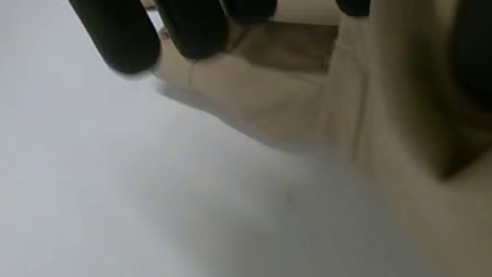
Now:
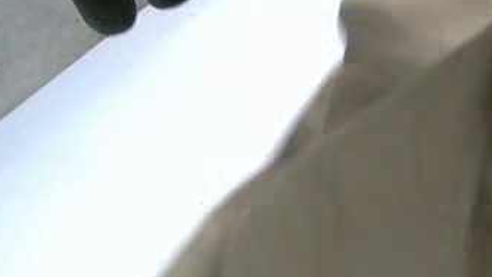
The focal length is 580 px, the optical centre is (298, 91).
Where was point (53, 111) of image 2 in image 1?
[9, 15]
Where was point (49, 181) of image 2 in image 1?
[26, 95]
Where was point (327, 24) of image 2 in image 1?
out of view
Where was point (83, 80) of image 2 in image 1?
out of view
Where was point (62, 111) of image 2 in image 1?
[21, 14]
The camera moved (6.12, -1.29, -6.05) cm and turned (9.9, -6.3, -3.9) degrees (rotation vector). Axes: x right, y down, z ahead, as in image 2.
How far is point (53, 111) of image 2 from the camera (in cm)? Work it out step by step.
Match in image 1: (9, 15)
Lens distortion: small
Corrected for the turn = (9, 15) rotated by (-9.9, 6.3, 3.9) degrees = (89, 101)
Shift in x = 89 - 53 = 36 px
Pixels from centre = 89 - 298 = -209 px
Depth = (focal length × move right - pixels from centre × move ahead) / shift = (580 × 6.12 - (-209) × (-6.05)) / 36 = (3549.6 - 1264.45) / 36 = 2285.15 / 36 = 63.5 cm
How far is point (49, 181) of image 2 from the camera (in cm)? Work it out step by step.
Match in image 1: (26, 95)
Lens distortion: small
Corrected for the turn = (26, 95) rotated by (-9.9, 6.3, 3.9) degrees = (94, 178)
Shift in x = 94 - 49 = 45 px
Pixels from centre = 94 - 298 = -204 px
Depth = (focal length × move right - pixels from centre × move ahead) / shift = (580 × 6.12 - (-204) × (-6.05)) / 45 = (3549.6 - 1234.2) / 45 = 2315.4 / 45 = 51.5 cm
